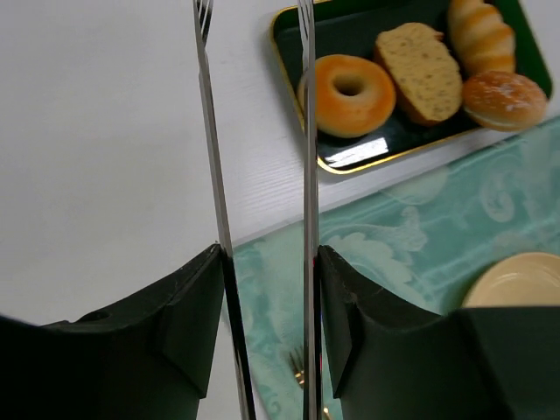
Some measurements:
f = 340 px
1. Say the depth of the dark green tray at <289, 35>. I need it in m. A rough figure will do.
Around 0.37m
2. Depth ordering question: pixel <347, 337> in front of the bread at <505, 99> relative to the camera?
Yes
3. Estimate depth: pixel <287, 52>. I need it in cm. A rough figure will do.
Around 37cm
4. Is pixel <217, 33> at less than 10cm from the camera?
No
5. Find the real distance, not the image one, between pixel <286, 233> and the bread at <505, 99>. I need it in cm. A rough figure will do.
Around 25cm
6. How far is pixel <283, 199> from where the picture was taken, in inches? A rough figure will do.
Around 14in
